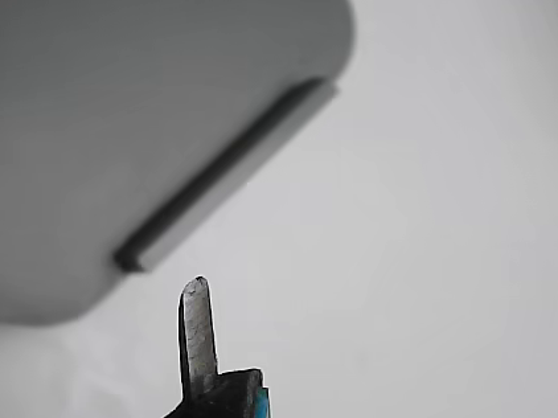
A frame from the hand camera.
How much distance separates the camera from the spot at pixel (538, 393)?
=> 39.7 centimeters.
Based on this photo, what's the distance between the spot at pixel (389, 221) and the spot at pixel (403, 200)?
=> 1.2 centimeters.
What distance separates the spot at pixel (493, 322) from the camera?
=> 39.0 centimeters.
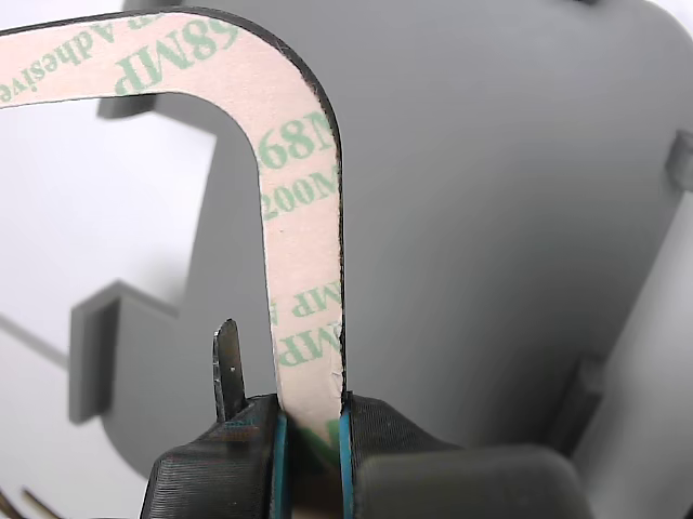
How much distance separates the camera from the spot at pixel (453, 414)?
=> 25.4 centimeters.
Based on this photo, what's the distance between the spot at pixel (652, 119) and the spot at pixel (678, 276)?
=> 7.8 centimeters.
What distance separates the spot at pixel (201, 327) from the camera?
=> 27.1 centimeters.
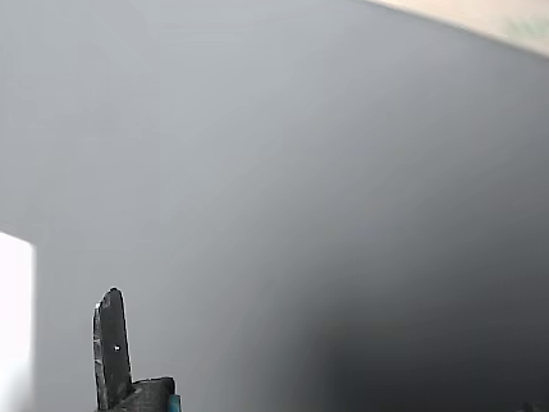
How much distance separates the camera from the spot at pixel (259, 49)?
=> 15.9 centimeters.
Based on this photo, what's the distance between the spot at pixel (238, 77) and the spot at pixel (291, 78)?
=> 1.0 centimeters.
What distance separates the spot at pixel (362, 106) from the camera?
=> 16.0 centimeters.
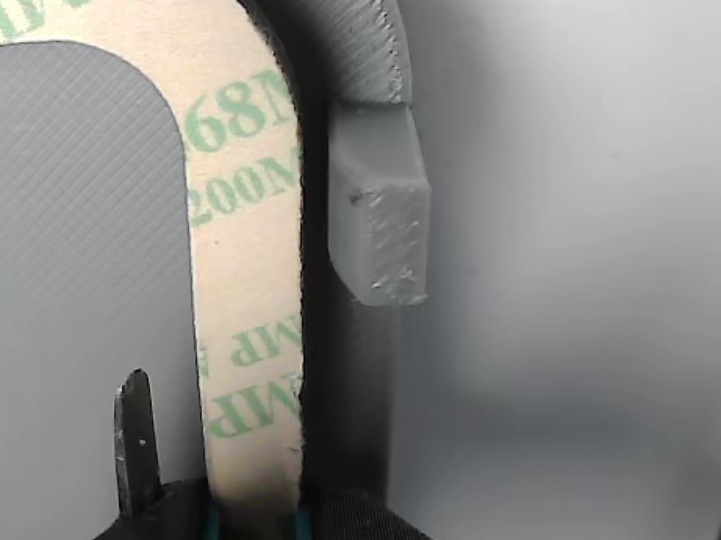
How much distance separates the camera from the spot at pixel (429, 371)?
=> 18.9 centimeters.
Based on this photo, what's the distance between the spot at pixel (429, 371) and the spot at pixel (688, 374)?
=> 5.0 centimeters.
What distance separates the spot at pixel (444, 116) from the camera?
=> 16.6 centimeters.
